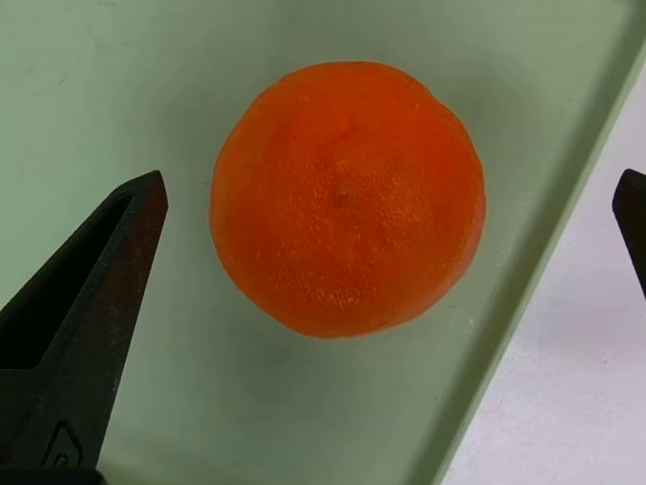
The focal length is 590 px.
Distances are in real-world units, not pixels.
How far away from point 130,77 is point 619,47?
166 millimetres

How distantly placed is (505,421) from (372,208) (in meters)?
0.12

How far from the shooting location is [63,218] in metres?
0.21

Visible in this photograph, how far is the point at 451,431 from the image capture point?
20.8cm

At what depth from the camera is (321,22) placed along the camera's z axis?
0.644ft

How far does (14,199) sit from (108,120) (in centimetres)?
4.4

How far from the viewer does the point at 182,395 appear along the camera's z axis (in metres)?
0.21

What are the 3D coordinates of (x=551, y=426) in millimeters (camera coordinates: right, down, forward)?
(80, 65, 207)

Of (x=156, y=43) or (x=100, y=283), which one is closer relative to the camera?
(x=100, y=283)

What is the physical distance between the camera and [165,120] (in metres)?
0.20

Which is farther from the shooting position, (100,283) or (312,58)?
(312,58)

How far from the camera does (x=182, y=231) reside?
0.21 m

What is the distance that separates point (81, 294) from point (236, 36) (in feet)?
0.45

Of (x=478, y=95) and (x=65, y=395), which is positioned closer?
(x=65, y=395)

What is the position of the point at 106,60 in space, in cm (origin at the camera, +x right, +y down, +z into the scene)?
(-7.5, -6.3, 20.2)

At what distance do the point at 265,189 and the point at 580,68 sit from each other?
126 millimetres

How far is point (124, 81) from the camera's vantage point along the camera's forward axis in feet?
0.66

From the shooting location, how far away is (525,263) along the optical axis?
20.0 centimetres

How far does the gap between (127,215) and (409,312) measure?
2.80 inches

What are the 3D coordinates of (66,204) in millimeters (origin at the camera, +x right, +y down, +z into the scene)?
(-90, -14, 208)

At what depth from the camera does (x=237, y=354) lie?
8.24 inches
